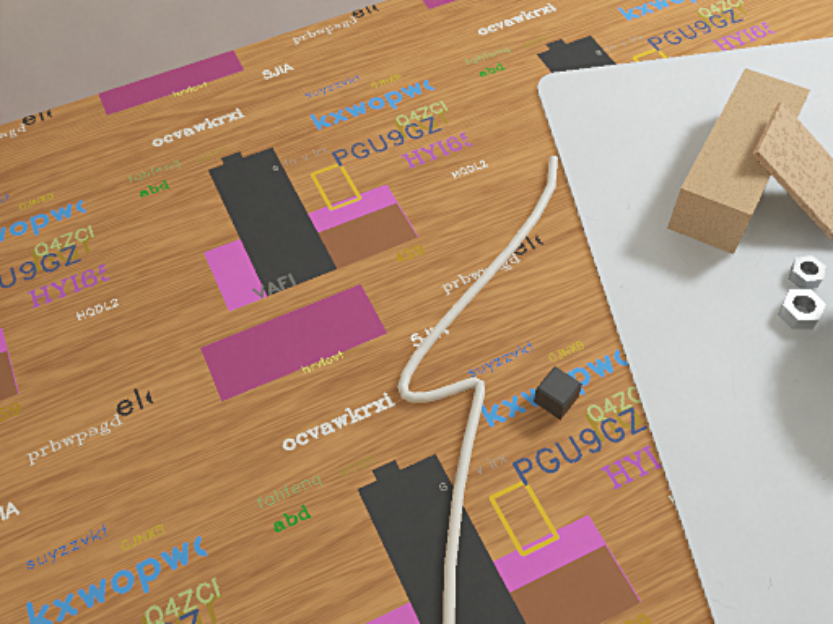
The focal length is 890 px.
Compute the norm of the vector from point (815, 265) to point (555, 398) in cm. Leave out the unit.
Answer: 17.3
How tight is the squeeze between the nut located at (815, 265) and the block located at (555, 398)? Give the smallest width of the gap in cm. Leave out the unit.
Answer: 14.3
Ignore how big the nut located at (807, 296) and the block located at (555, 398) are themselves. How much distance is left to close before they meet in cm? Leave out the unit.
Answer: 12.2
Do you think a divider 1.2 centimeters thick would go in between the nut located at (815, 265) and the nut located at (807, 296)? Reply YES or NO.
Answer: NO
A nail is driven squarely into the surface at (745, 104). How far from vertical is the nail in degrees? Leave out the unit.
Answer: 0
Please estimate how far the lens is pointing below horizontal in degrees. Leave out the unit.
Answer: 57
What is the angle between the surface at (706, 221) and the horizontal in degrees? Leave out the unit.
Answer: 90
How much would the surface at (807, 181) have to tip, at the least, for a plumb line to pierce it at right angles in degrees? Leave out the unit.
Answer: 35
